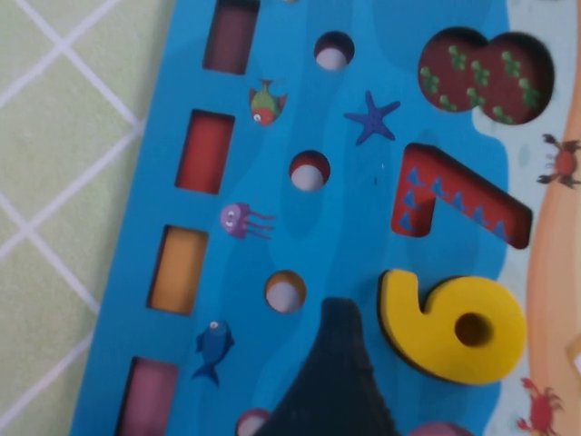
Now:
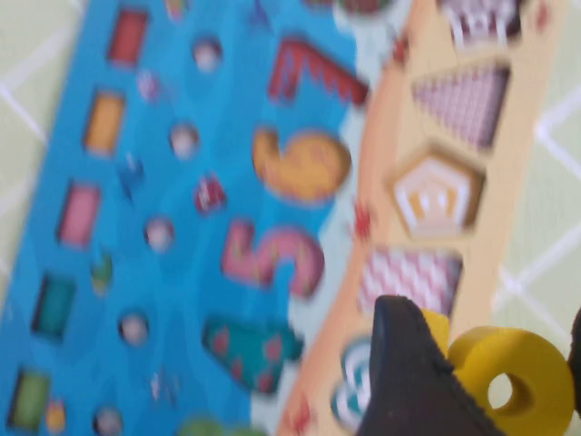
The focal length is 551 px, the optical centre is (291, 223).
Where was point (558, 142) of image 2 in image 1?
out of view
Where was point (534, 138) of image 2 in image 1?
out of view
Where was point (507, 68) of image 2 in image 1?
out of view
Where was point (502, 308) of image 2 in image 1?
out of view
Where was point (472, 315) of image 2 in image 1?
out of view
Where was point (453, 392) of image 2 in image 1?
on the gripper
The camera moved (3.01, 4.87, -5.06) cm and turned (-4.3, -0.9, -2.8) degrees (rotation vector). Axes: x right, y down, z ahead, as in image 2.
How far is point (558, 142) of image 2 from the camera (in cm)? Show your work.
In image 1: out of view, so can't triangulate
Depth ≈ 21.7 cm
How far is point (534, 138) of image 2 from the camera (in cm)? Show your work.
In image 1: out of view, so can't triangulate
Depth ≈ 21.7 cm
